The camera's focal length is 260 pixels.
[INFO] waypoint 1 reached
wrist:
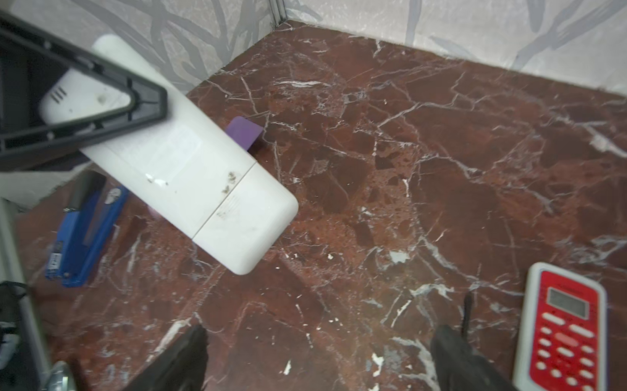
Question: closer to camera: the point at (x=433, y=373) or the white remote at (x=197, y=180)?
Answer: the white remote at (x=197, y=180)

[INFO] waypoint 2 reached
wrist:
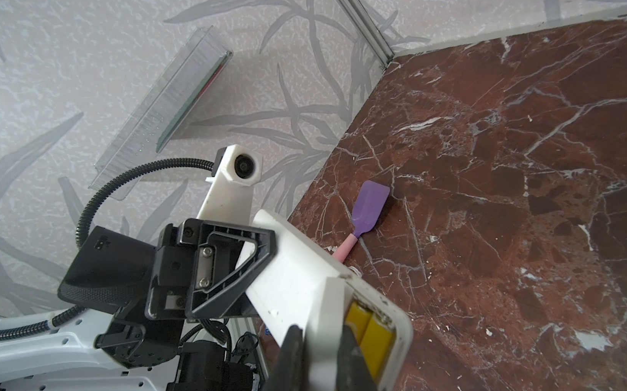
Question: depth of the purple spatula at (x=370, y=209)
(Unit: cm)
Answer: ~46.0 centimeters

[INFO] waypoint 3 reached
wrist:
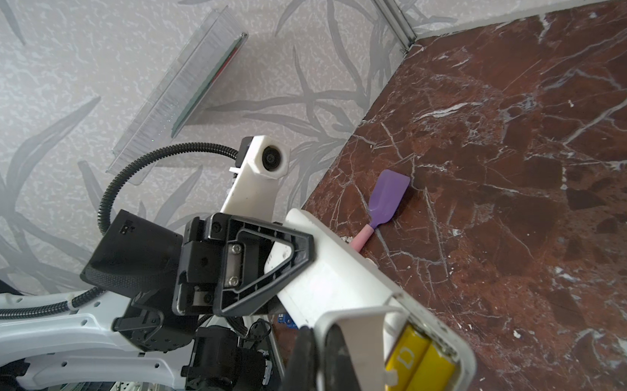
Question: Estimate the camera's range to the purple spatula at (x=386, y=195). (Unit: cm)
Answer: ~44.7 centimeters

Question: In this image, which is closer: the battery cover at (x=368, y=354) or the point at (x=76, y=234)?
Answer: the battery cover at (x=368, y=354)

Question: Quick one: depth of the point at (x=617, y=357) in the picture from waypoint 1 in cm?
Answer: ~21.4 centimeters

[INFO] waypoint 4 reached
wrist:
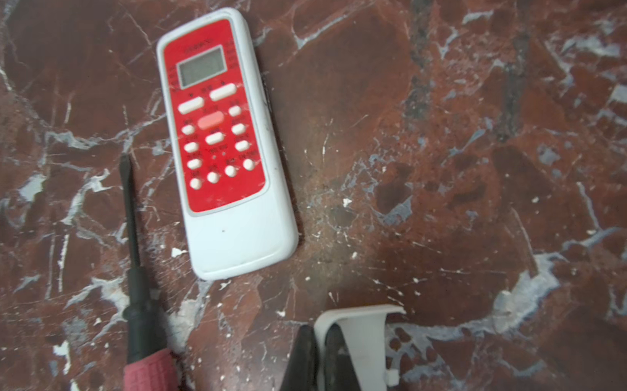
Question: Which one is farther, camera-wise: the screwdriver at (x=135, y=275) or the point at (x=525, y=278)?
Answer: the screwdriver at (x=135, y=275)

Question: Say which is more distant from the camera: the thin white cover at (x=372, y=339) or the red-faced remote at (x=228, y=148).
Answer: the red-faced remote

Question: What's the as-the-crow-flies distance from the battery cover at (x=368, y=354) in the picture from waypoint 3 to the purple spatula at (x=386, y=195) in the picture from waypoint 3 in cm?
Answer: ~37.1 centimeters

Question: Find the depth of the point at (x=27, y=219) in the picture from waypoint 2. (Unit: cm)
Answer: ~53.1 centimeters

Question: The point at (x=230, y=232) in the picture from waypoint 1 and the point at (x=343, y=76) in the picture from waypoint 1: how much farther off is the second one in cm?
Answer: ~35.3 centimeters

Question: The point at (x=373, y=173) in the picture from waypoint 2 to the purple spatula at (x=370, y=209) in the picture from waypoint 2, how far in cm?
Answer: ~9.7 centimeters

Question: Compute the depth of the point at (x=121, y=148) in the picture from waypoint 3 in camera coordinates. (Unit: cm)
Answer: ~49.3 centimeters

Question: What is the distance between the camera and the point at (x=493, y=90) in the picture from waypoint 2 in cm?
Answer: ~41.2 centimeters

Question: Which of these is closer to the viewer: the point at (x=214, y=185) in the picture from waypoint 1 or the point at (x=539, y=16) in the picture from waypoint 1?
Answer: the point at (x=214, y=185) in the picture from waypoint 1

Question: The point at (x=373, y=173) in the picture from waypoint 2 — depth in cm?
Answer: ~52.7 centimeters

